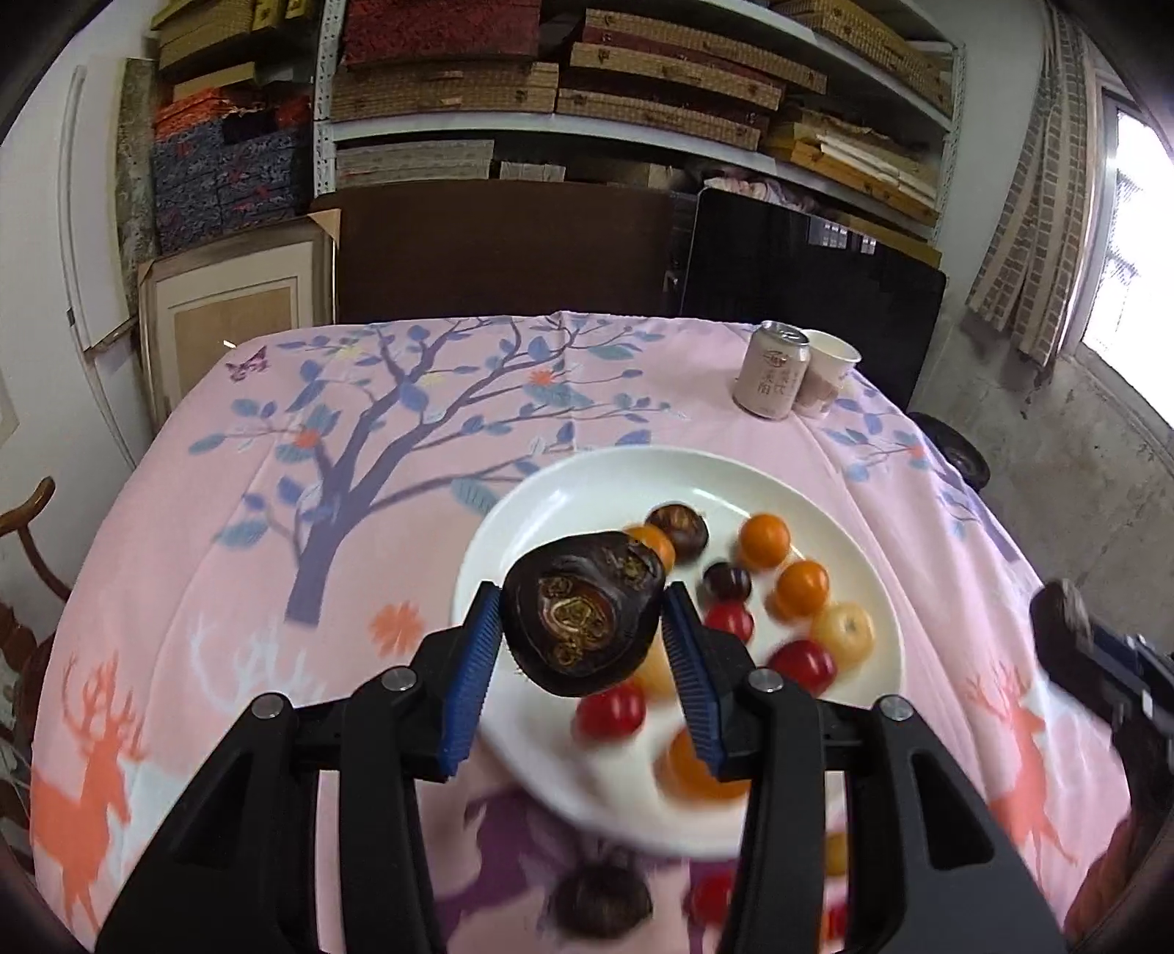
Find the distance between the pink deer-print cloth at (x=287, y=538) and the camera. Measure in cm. 25.5 cm
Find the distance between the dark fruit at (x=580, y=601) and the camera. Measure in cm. 11.0 cm
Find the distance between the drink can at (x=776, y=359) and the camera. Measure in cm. 39.7 cm
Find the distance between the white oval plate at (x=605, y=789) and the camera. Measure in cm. 16.2 cm
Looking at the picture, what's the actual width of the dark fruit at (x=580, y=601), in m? 0.041 m
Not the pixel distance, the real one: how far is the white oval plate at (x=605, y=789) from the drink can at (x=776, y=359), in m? 0.388 m
